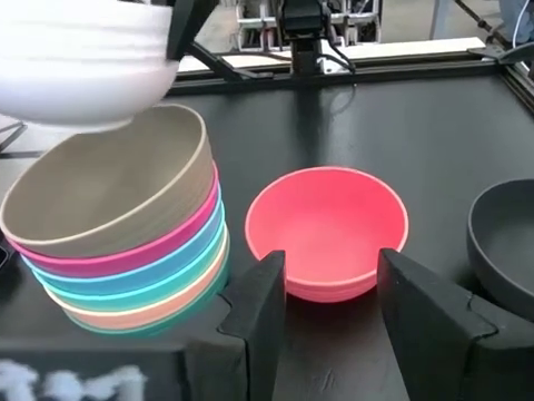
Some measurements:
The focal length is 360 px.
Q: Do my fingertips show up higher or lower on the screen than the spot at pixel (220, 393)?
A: Higher.
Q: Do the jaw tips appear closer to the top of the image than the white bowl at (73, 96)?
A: No.
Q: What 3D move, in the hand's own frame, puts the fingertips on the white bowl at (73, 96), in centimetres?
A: 12.8 centimetres left, 4.2 centimetres up, 9.9 centimetres forward.
